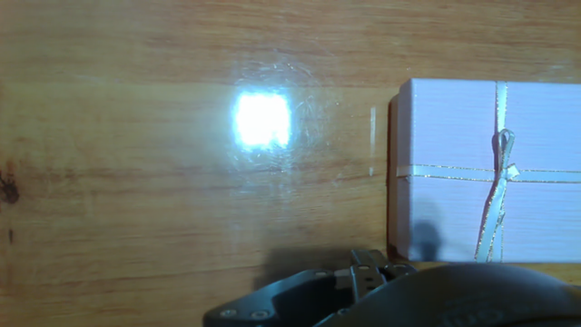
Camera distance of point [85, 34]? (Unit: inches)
16

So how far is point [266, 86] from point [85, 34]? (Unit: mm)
180

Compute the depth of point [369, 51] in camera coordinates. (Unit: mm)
413

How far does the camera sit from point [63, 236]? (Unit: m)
0.39

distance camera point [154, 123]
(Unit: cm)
40

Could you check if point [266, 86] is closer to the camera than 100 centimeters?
Yes.

